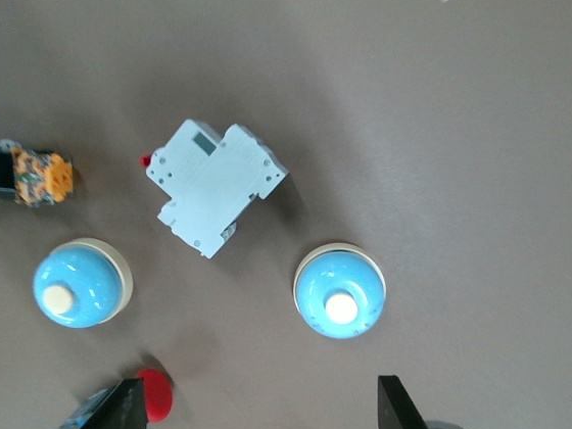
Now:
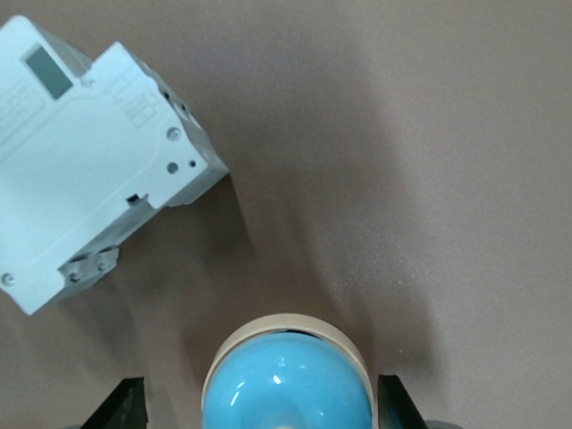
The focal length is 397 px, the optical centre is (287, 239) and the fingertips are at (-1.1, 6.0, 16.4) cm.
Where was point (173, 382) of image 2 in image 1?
[275, 290]
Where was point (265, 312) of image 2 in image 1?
[320, 244]
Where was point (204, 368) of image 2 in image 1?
[291, 279]
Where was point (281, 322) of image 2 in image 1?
[330, 247]
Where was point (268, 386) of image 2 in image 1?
[328, 277]
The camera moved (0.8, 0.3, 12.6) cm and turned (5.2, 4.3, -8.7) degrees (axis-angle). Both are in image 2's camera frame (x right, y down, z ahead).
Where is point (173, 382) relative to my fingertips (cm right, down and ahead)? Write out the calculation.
Same point in image 1: (275, 290)
Lens distortion: small
With the camera's turn undone = (275, 290) rotated by (-5.2, -4.3, 8.7) degrees = (234, 323)
Shift in x = 234 - 173 = 61 px
Pixels from centre = 234 - 287 = -53 px
Depth = (focal length × move right - pixels from centre × move ahead) / shift = (397 × 0.8 - (-53) × 12.6) / 61 = (317.6 - (-667.8)) / 61 = 985.4 / 61 = 16.2 cm
Right of the camera = (x - centre x) × depth / focal length = (173 - 287) × 16.2 / 397 = -4.7 cm
Down from the camera = (y - centre y) × depth / focal length = (382 - 239) × 16.2 / 397 = 5.8 cm
Offset = (right, down, depth) - fingertips = (-4.7, 5.8, 16.2) - (-1.1, 6.0, 16.4) = (-3.6, -0.2, -0.2) cm
If I closed now, would that point be between the fingertips? maybe
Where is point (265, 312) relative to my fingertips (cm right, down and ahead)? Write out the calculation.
Same point in image 1: (320, 244)
Lens distortion: small
With the camera's turn undone = (320, 244) rotated by (-5.2, -4.3, 8.7) degrees = (286, 283)
Shift in y = 283 - 312 = -29 px
Pixels from centre = 283 - 239 = 44 px
Depth = (focal length × move down - pixels from centre × move ahead) / shift = (397 × 0.3 - 44 × 12.6) / (-29) = (119.1 - 554.4) / (-29) = -435.3 / (-29) = 15.0 cm
Right of the camera = (x - centre x) × depth / focal length = (265 - 287) × 15.0 / 397 = -0.8 cm
Down from the camera = (y - centre y) × depth / focal length = (312 - 239) × 15.0 / 397 = 2.8 cm
Offset = (right, down, depth) - fingertips = (-0.8, 2.8, 15.0) - (-1.1, 6.0, 16.4) = (0.3, -3.2, -1.4) cm
If I closed now, would that point be between the fingertips? no
